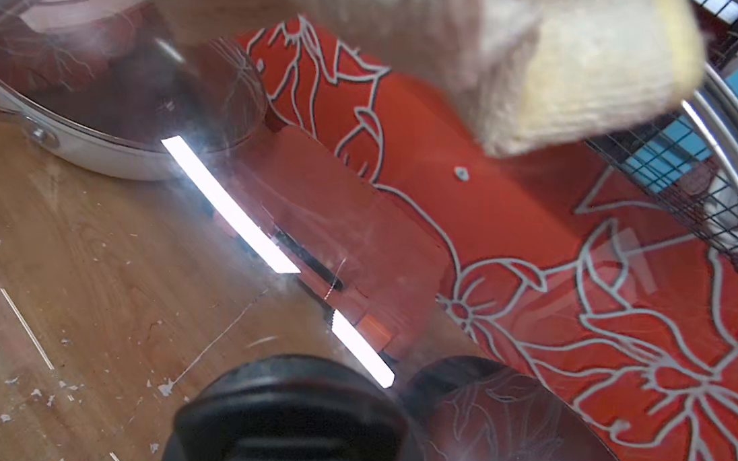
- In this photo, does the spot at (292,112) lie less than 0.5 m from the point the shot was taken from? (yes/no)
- no
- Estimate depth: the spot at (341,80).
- The spot at (341,80) sits about 0.632 m away.
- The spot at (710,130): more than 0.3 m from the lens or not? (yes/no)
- no
